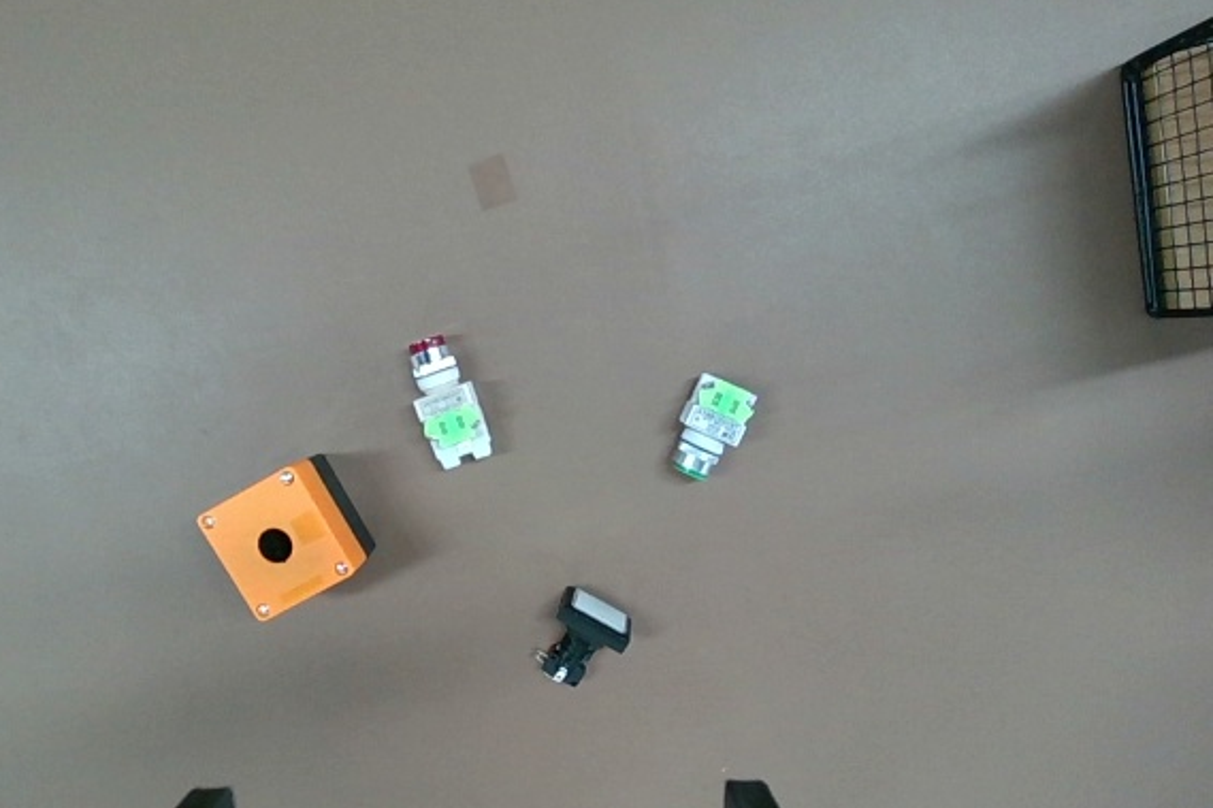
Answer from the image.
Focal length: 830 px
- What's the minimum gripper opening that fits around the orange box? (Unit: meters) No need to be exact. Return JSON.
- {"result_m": 0.09}
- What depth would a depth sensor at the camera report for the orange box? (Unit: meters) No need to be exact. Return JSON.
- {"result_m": 0.50}
